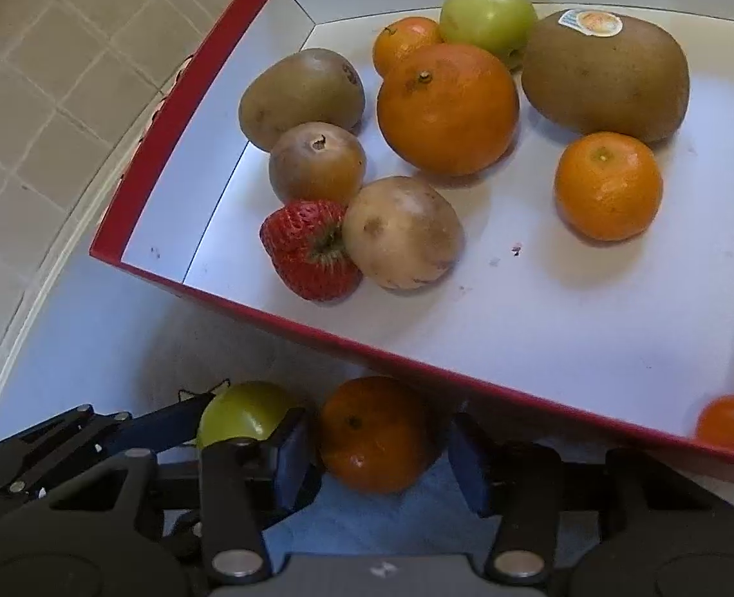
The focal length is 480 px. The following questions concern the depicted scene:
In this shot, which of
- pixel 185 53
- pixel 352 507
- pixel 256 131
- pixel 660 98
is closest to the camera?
pixel 660 98

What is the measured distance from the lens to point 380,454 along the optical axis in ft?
0.423

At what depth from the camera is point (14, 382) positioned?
0.346 meters

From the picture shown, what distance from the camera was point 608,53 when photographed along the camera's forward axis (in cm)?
13.1

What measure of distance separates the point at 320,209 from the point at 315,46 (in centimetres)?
17.5

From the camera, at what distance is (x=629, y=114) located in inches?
5.41

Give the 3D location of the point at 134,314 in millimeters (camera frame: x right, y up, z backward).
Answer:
(-153, -10, -291)

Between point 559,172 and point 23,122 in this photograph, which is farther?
point 23,122

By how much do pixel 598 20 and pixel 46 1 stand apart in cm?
41.8

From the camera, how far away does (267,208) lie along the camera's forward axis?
0.839ft

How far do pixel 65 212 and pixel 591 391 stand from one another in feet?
1.414

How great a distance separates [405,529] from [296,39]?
30.2 cm

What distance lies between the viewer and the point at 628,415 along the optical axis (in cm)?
13.0

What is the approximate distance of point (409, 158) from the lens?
0.592ft

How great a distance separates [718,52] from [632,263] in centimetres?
12.5

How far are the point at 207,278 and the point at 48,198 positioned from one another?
0.230m

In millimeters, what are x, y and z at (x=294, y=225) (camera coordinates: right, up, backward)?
(-28, 29, -185)

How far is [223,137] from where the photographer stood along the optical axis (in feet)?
0.893

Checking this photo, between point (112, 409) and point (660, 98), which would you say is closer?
point (660, 98)

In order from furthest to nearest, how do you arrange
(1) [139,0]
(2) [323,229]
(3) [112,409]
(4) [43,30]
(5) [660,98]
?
(1) [139,0]
(4) [43,30]
(3) [112,409]
(2) [323,229]
(5) [660,98]

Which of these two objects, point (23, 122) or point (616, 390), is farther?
point (23, 122)

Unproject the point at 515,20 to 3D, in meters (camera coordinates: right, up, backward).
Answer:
(0.064, 0.122, -0.178)

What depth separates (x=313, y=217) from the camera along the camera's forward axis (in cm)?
18.7
